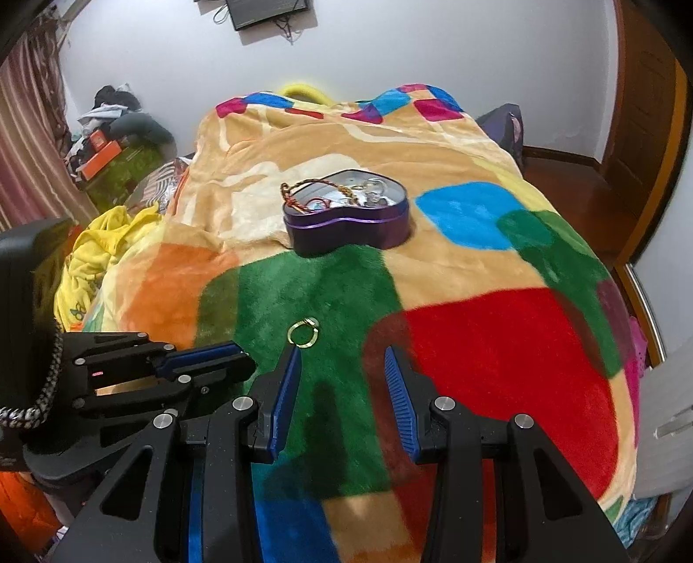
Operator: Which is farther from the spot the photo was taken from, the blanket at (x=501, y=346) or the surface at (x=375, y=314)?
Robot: surface at (x=375, y=314)
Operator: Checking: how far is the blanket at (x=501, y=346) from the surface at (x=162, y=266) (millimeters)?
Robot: 272
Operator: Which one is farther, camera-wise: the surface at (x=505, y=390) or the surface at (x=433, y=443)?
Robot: surface at (x=505, y=390)
